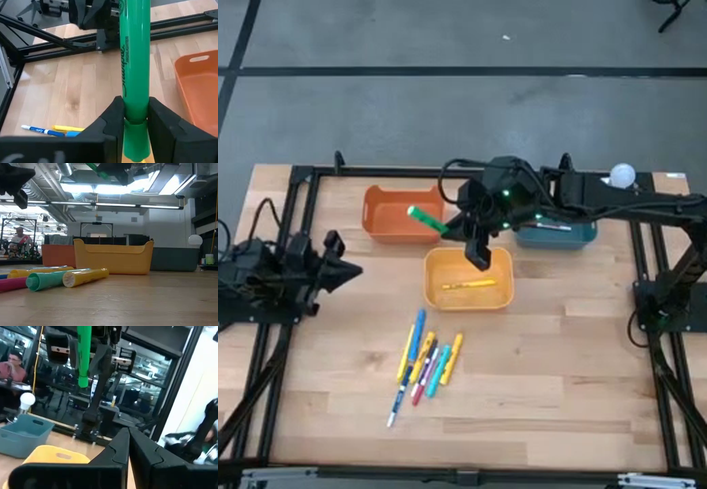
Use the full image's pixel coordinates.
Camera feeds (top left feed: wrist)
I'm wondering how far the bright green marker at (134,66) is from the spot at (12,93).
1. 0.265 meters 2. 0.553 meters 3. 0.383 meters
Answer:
2
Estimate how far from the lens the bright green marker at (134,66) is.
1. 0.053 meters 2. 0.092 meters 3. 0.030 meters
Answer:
2
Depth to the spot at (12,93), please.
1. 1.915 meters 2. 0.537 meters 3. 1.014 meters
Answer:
2
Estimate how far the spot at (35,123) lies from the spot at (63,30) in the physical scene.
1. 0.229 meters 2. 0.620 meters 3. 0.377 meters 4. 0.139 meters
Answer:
3
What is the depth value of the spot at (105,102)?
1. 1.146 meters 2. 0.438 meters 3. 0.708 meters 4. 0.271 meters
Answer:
2
